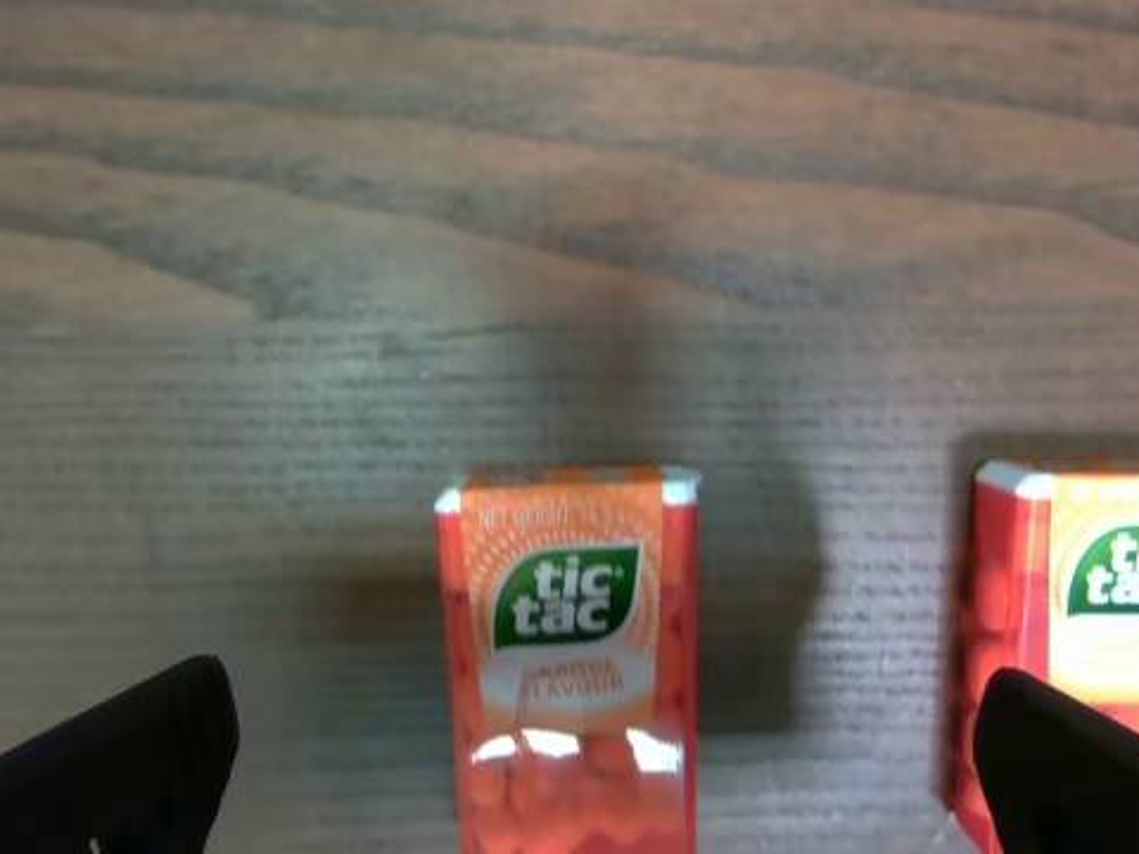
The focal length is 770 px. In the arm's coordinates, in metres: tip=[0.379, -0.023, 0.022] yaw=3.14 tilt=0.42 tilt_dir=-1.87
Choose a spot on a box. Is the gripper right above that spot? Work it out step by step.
Box: pixel (565, 542)
Spot straight below the gripper: (583, 665)
Offset right in the image ≈ -0.002 m
Offset up in the image ≈ 0.018 m
Image right, in the arm's axes = (cos(yaw), sin(yaw)) = (cos(3.14), sin(3.14)) = (-1.000, 0.002)
Image up, in the arm's axes = (-sin(yaw), cos(yaw)) = (-0.002, -1.000)
Move = offset right × image right + offset up × image up = -0.002 × (-1.000, 0.002) + 0.018 × (-0.002, -1.000) = (0.002, -0.018) m
Target = tip + move = (0.379, -0.023) + (0.002, -0.018) = (0.381, -0.041) m
Length of the move = √(0.002² + (-0.018)²) = 0.018 m
Lined up (within 0.02 m)? 0.018 < 0.02, so yes
